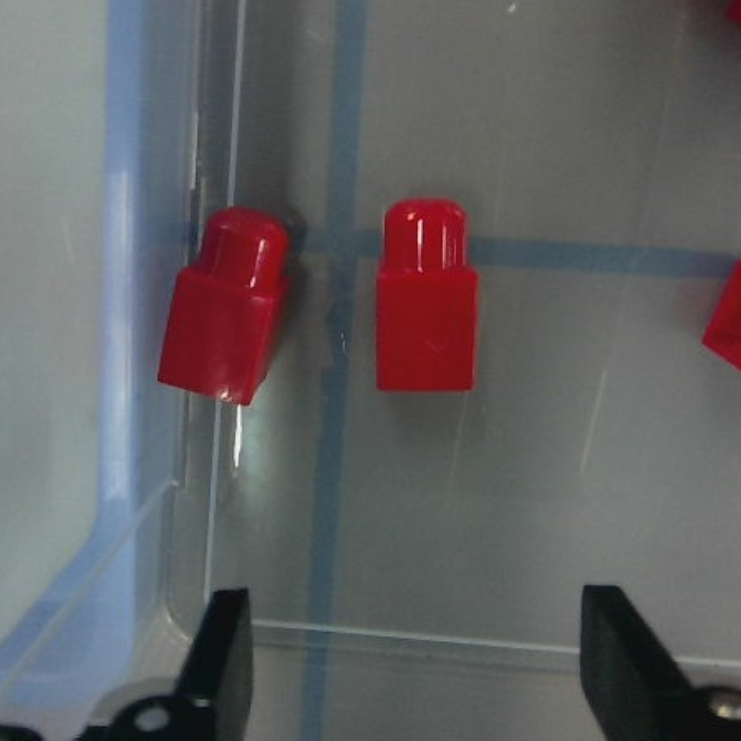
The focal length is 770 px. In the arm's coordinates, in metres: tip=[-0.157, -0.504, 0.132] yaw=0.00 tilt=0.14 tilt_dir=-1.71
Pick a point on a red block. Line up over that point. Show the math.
Red block: pixel (229, 292)
Spot straight below the gripper: (396, 417)
Offset right in the picture: about -0.052 m
Offset up in the picture: about 0.054 m
Picture right, in the arm's axes = (cos(yaw), sin(yaw)) = (cos(0.00), sin(0.00)) = (1.000, 0.000)
Picture up, in the arm's axes = (-sin(yaw), cos(yaw)) = (0.000, 1.000)
Move = offset right * picture right + offset up * picture up = -0.052 * (1.000, 0.000) + 0.054 * (0.000, 1.000) = (-0.052, 0.054) m
Goal = tip + move = (-0.157, -0.504) + (-0.052, 0.054) = (-0.209, -0.450) m
Length of the move = sqrt((-0.052)^2 + 0.054^2) = 0.075 m
Lined up before moving (within 0.02 m)? 0.075 >= 0.02, so no
